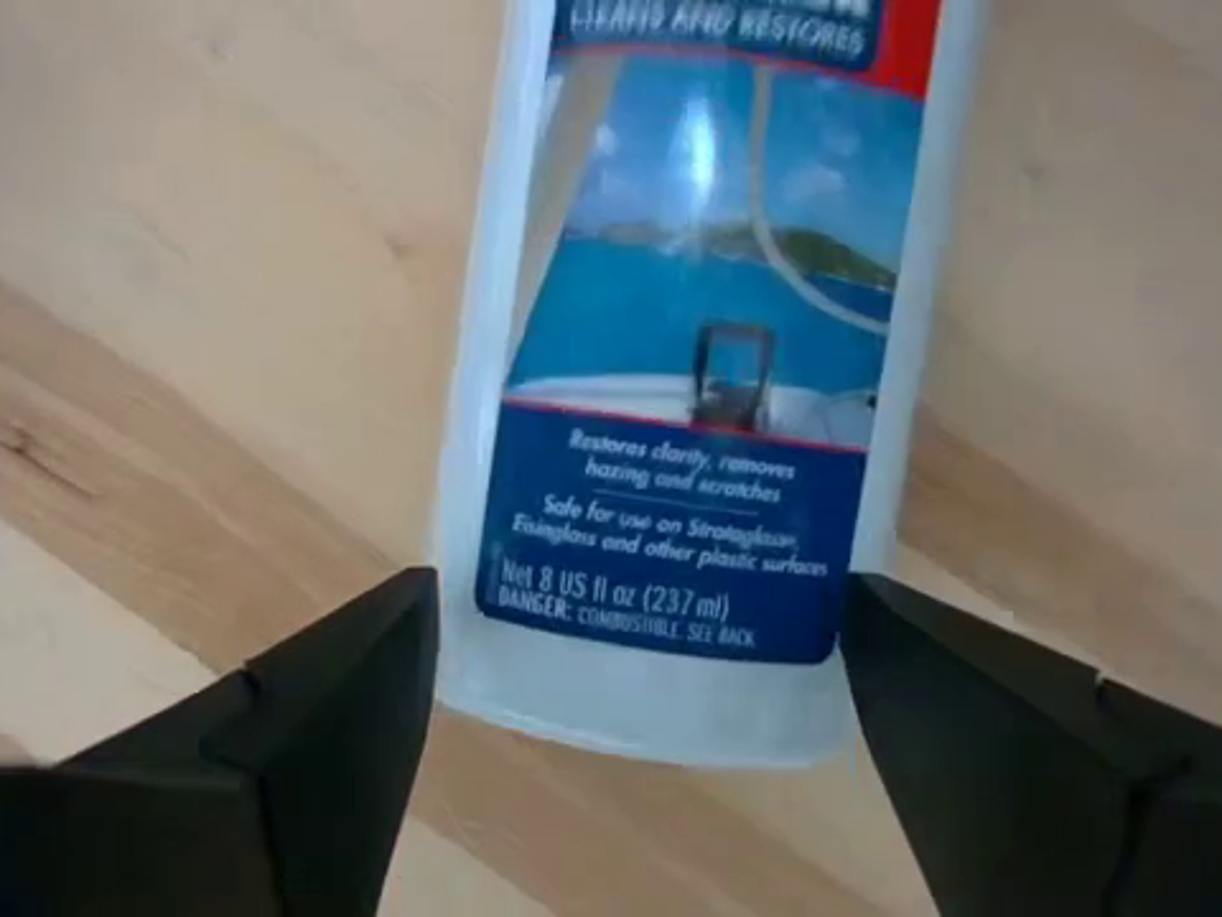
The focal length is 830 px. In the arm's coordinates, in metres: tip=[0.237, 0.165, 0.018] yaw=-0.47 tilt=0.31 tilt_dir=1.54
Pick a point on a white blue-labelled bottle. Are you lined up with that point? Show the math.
White blue-labelled bottle: pixel (706, 383)
Going straight down, the gripper lands at: (644, 603)
Error right in the picture ≈ 0.007 m
Error up in the picture ≈ 0.028 m
Picture right, in the arm's axes = (cos(yaw), sin(yaw)) = (cos(-0.47), sin(-0.47)) = (0.892, -0.453)
Picture up, in the arm's axes = (-sin(yaw), cos(yaw)) = (0.453, 0.892)
Move = error right × picture right + error up × picture up = 0.007 × (0.892, -0.453) + 0.028 × (0.453, 0.892) = (0.019, 0.022) m
New position = tip + move = (0.237, 0.165) + (0.019, 0.022) = (0.256, 0.187) m
Distance to move = √(0.019² + 0.022²) = 0.029 m
Lined up (within 0.02 m)? 0.029 ≥ 0.02, so no
